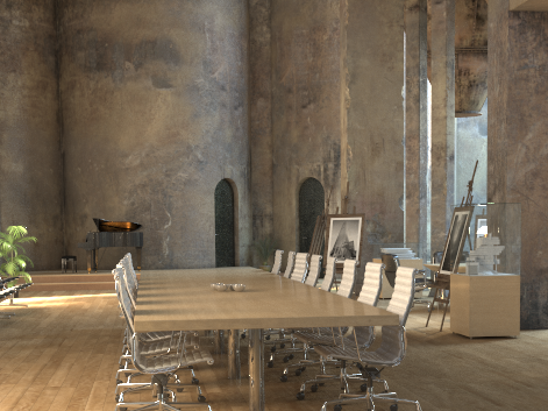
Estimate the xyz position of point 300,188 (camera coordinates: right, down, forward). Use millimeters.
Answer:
(693, -433, 27082)

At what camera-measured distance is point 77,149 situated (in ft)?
86.2

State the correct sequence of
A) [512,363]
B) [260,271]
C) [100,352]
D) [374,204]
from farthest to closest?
[374,204] → [260,271] → [100,352] → [512,363]

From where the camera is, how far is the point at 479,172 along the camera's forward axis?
93.8 ft

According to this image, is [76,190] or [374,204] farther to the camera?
[76,190]

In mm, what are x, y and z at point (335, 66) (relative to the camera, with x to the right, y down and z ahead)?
(1536, -3438, 26405)

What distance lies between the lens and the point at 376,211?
19.6m

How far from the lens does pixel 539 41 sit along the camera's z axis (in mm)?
12801

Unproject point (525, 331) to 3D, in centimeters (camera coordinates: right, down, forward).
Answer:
(307, 154, 1254)

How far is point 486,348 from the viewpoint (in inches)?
424

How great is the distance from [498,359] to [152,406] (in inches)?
177

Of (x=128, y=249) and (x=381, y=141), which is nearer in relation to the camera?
(x=381, y=141)

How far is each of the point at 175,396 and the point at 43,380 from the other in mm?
2102

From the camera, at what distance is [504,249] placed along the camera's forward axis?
2137 inches

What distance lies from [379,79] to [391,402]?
44.2 ft

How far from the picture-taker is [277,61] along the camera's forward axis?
27.6m

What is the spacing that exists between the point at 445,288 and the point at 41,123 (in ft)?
52.7

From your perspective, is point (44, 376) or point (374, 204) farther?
point (374, 204)

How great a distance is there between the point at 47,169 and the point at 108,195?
193 centimetres

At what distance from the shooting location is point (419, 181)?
2070 cm

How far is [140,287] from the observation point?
382 inches

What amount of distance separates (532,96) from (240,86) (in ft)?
48.9

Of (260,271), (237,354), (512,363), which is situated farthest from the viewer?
(260,271)
